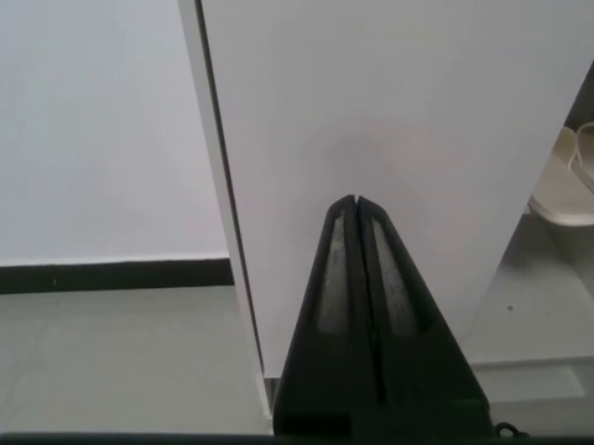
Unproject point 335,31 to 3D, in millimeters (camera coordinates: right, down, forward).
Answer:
(23, -114, 241)

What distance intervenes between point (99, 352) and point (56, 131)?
1.278ft

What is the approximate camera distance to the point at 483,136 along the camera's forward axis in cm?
29.4

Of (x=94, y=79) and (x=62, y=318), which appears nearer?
(x=94, y=79)

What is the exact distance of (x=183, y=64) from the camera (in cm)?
55.6

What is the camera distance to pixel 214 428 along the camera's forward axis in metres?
0.631

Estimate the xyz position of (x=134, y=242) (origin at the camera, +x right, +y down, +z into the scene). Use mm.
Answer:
(-301, 38, 772)

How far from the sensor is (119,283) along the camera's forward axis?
2.715 feet

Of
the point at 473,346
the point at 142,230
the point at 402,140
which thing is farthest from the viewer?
the point at 142,230

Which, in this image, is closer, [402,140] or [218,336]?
[402,140]

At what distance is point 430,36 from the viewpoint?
24.5 cm

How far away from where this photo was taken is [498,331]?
0.581 m

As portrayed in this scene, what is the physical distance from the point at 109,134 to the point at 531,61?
56.8 cm

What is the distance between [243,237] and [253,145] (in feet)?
0.301

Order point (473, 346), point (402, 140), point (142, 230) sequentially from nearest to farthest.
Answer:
point (402, 140), point (473, 346), point (142, 230)

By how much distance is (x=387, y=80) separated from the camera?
26.3cm

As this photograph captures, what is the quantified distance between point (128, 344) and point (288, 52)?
675 millimetres

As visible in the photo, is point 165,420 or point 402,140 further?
point 165,420

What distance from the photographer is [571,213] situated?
0.405m

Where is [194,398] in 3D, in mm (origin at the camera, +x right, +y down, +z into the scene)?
(-169, 293, 681)

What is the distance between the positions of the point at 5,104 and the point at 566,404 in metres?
0.982

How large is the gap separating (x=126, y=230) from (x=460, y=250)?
1.949 feet

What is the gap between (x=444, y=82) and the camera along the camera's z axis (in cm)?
26.6
